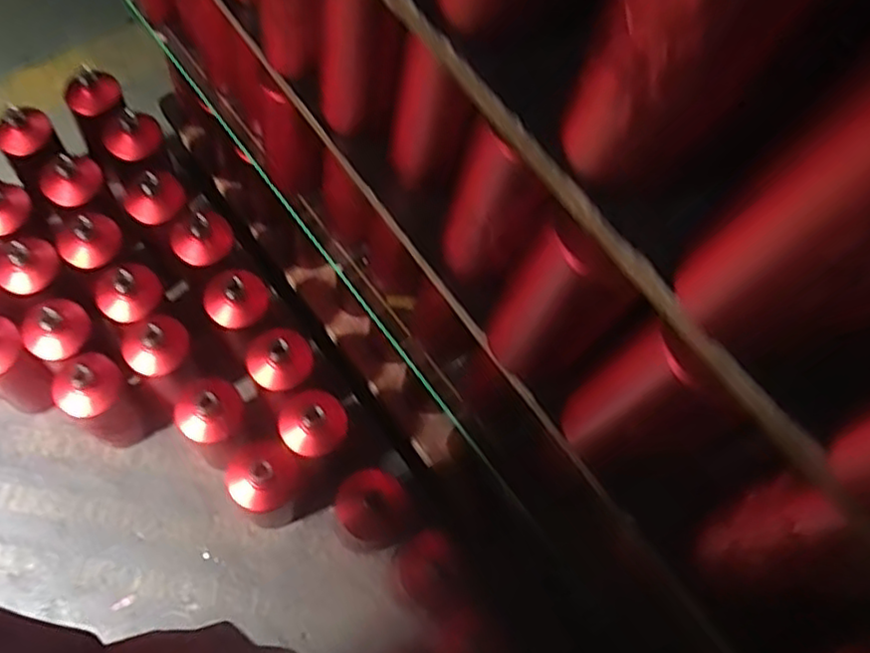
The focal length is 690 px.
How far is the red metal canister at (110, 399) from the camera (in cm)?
93.4
